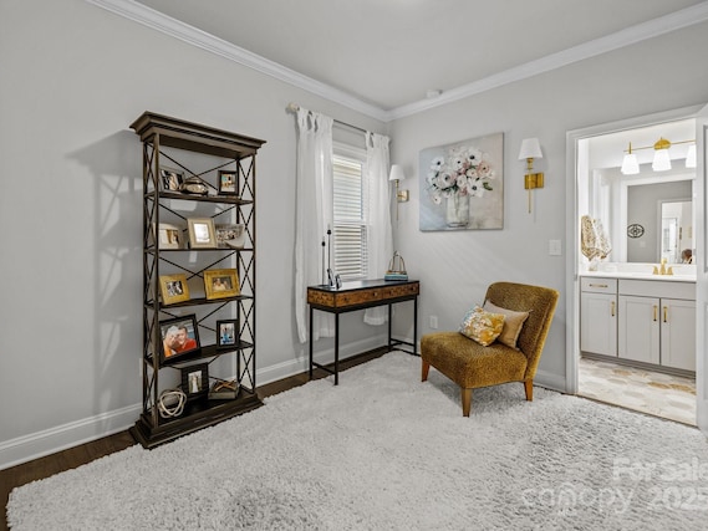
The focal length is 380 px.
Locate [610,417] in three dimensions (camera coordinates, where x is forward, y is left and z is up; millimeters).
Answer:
(2662, -1746, -1035)

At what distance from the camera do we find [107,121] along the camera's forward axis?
2.30 m

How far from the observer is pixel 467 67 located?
3286mm

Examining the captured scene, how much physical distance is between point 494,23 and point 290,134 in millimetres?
1739

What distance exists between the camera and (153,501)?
1724mm

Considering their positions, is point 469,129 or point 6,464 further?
point 469,129

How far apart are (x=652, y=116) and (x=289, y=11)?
2575 mm

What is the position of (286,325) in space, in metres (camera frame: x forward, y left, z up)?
(3.38, 0.60, -0.53)

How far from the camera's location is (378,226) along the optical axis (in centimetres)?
410

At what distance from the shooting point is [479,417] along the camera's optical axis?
2.59m

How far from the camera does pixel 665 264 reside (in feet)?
13.4

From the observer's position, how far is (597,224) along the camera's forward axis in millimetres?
4412

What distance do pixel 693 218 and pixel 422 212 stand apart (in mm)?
2677

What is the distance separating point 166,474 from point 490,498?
1.59 meters

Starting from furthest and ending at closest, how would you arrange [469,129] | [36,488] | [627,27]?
1. [469,129]
2. [627,27]
3. [36,488]

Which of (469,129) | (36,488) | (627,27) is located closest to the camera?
(36,488)

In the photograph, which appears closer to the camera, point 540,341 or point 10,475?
point 10,475

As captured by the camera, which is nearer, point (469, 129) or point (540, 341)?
point (540, 341)

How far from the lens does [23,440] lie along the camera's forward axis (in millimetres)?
2045

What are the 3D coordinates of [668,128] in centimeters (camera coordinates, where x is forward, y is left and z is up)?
(389, -312, 136)

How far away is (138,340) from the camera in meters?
2.47

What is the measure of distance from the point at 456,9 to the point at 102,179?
2.47m

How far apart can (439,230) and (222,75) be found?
2407mm
